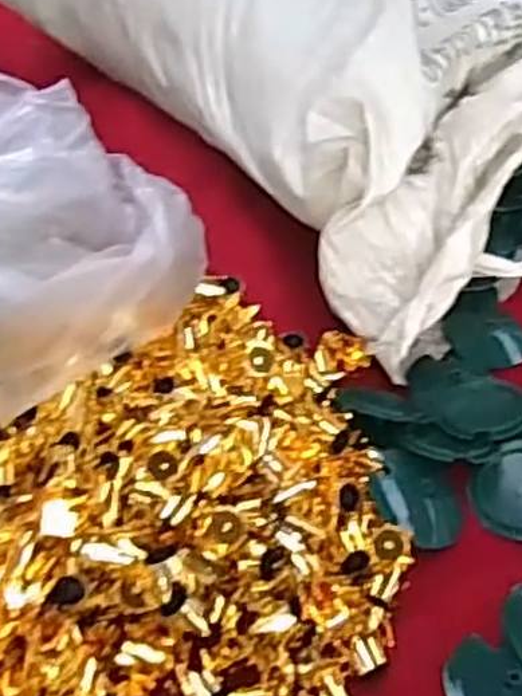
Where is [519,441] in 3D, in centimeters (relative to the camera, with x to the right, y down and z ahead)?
(18.9, 6.8, 61.7)

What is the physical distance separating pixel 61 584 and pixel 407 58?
1.434ft

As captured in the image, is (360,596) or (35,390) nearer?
(360,596)

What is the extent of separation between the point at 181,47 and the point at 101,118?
221 mm

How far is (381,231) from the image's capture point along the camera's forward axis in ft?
2.149

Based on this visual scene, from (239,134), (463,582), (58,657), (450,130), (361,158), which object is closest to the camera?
(58,657)

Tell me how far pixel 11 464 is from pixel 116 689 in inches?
6.55

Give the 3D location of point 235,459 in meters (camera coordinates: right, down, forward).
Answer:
(-0.015, 0.071, 0.565)

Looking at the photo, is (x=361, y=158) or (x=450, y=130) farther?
(x=450, y=130)

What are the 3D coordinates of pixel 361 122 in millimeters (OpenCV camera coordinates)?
(74, -165, 622)

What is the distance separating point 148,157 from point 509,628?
0.649 meters

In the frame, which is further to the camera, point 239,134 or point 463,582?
point 239,134

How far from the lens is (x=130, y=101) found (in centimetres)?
103.0

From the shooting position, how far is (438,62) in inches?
26.36

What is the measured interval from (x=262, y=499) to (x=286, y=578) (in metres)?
0.050

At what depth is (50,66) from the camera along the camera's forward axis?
1163mm

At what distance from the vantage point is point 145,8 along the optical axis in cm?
89.6

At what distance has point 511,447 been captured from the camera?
61.6cm

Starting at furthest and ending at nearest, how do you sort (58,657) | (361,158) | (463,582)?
(361,158) → (463,582) → (58,657)

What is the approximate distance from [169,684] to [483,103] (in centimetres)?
49.9

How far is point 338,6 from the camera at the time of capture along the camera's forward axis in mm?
695

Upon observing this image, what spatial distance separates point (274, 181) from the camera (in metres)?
0.720

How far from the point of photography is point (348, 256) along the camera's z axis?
0.664m
